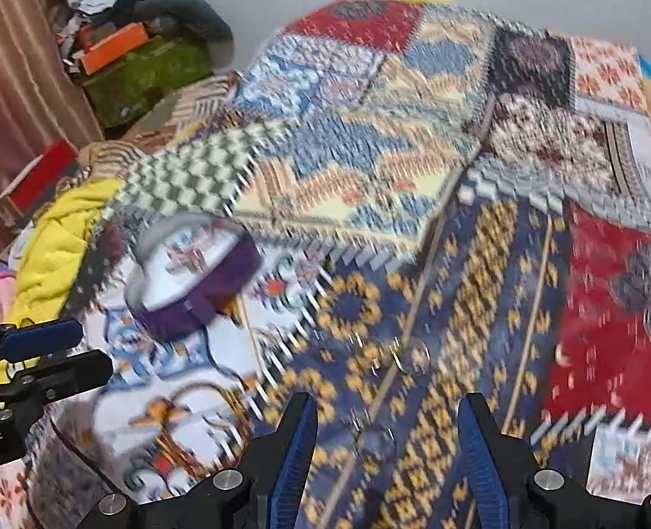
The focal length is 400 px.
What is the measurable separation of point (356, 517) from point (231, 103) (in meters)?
0.60

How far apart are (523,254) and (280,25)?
1.63 m

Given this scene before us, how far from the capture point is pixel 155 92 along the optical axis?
1.21m

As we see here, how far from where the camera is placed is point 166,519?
2.45 inches

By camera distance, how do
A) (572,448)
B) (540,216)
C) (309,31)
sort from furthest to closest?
1. (309,31)
2. (540,216)
3. (572,448)

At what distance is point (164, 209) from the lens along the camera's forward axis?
359 mm

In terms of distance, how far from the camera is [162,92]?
121.8 cm

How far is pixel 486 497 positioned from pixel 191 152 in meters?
0.41

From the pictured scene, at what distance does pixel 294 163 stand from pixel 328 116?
4.12 inches

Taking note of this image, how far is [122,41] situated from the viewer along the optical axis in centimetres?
123.8

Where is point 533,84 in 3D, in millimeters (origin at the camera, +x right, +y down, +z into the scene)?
(305, -287, 504)

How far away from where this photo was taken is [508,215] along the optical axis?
0.24m

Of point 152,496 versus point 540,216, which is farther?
point 540,216

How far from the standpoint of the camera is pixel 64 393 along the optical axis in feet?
0.49

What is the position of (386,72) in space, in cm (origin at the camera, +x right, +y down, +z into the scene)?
(8.9, -31.7, 59.2)

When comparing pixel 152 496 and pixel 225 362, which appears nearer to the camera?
pixel 152 496

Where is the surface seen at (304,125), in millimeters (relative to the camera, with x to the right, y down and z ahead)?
(-24, -140, 383)

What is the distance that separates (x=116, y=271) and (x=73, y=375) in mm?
191

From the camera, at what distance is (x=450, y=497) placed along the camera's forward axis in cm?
15.9

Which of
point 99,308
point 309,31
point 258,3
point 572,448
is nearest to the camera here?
point 572,448

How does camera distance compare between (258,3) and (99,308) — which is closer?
(99,308)

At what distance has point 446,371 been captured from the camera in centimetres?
21.1

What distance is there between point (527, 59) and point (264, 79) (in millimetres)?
426
